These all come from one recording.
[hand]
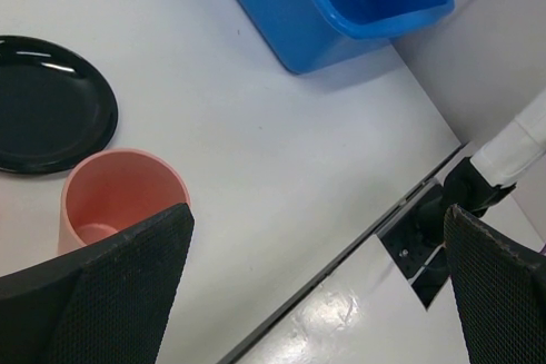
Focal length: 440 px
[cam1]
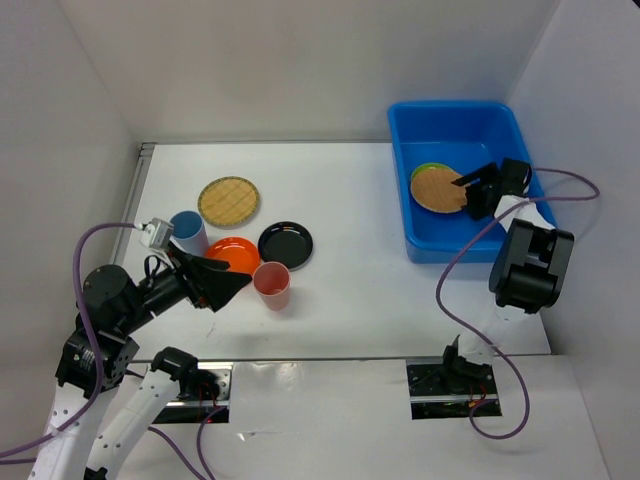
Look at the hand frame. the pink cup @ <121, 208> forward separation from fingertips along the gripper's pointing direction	5 in.
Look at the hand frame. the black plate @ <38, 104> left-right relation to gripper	Left.
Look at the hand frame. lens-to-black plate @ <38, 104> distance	16 in.
